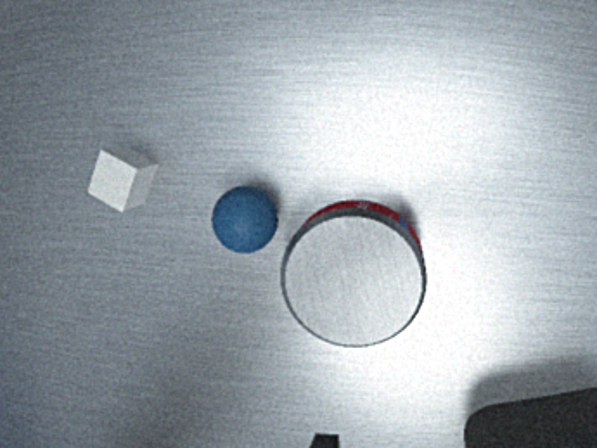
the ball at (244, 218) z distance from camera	0.27 m.
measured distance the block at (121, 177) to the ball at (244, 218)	0.09 m.
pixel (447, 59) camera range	0.26 m.
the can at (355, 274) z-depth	0.27 m.
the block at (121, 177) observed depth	0.29 m.
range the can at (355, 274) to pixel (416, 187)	0.07 m.
